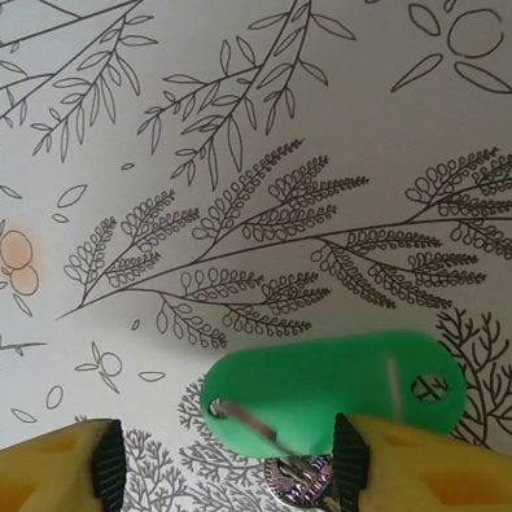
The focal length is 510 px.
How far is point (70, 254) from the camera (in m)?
0.118
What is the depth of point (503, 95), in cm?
8.2
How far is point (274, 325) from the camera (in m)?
0.102
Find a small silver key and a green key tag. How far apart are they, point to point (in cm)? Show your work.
Small silver key: pixel (301, 478), depth ≈ 10.3 cm
Green key tag: pixel (323, 384), depth ≈ 9.4 cm
Difference across the image ≈ 2.2 cm
Depth difference = 10.3 - 9.4 = 0.9 cm
Straight-line distance = sqrt(difference across the image^2 + depth difference^2) = sqrt(2.2^2 + 0.9^2) = 2.4 cm
